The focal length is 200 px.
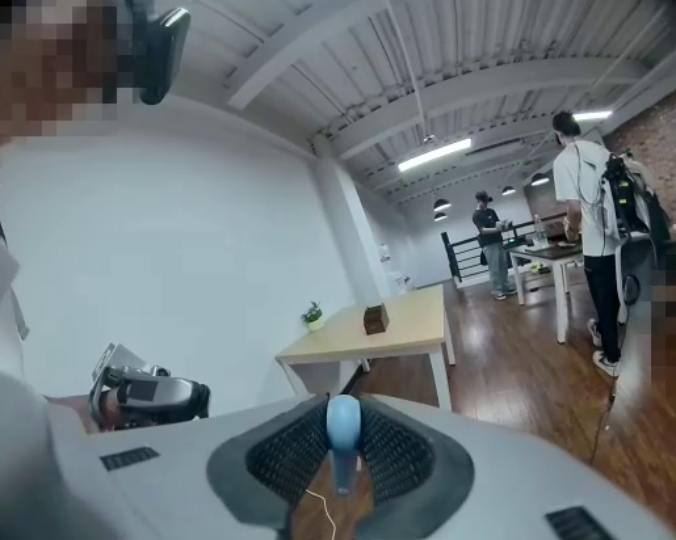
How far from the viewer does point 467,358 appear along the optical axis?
1.490 meters

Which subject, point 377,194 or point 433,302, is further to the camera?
point 377,194

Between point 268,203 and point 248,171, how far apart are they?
1.035 feet

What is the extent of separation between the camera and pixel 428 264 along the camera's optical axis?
588.6 centimetres

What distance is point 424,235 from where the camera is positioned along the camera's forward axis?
5.816 m

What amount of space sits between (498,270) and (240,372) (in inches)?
128.95

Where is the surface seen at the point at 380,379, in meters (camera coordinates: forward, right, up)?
(1.722, 0.406, -1.065)

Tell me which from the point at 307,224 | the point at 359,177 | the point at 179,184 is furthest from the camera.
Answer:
the point at 359,177

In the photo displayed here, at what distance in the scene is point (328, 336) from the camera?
1244 millimetres

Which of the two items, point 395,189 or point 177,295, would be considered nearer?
point 177,295

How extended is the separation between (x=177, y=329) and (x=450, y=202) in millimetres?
6585

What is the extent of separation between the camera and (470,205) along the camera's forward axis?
16.789 ft

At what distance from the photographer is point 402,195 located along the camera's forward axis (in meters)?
5.619

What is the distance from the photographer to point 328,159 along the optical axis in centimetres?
243.2

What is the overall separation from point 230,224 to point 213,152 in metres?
0.588

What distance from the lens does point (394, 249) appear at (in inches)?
180.65

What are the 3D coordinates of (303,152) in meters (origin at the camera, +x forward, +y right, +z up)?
(2.177, -0.404, 1.376)

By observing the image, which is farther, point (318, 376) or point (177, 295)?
point (318, 376)

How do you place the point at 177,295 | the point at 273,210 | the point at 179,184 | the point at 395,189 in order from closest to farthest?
the point at 177,295, the point at 179,184, the point at 273,210, the point at 395,189

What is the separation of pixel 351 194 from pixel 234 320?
215.7cm

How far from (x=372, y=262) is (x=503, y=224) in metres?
1.900

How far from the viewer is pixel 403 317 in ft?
3.526

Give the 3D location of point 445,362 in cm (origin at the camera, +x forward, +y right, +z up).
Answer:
(157.5, 101.0, -85.1)
